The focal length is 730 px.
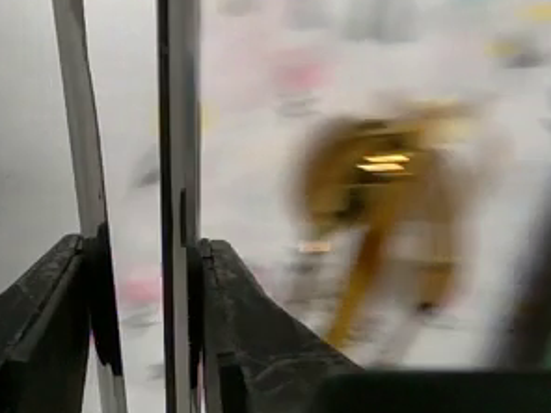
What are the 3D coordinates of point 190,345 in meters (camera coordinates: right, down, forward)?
(-0.019, 0.031, 0.165)

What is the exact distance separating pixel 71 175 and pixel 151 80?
42mm

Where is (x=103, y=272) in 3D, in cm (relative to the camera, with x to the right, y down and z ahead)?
(-3.5, 1.3, 14.6)

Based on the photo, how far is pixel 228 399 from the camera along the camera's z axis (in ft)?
0.24

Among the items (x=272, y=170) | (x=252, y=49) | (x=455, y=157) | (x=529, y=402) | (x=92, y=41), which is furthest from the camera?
(x=455, y=157)

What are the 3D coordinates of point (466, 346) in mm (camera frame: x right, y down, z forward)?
(85, 63, 349)

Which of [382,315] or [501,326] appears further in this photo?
[501,326]

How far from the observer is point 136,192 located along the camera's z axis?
0.25 metres

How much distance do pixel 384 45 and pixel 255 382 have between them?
0.705ft

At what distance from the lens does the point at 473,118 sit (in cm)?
30.4

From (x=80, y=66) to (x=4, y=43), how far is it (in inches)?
0.99

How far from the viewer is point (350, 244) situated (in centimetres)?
29.8

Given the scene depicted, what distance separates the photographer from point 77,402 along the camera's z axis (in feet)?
0.40

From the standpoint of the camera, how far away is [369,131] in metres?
0.28

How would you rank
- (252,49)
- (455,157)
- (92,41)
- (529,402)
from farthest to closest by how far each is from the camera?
1. (455,157)
2. (252,49)
3. (92,41)
4. (529,402)

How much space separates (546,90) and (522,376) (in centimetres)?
30.0

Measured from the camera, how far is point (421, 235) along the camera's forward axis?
31.2cm

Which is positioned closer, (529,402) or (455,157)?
(529,402)

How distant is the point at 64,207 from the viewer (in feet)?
0.80

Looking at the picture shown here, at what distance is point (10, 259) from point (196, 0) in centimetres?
10.8

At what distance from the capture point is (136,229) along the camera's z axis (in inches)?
10.15

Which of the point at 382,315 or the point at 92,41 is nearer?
the point at 92,41

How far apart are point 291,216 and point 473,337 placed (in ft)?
0.39
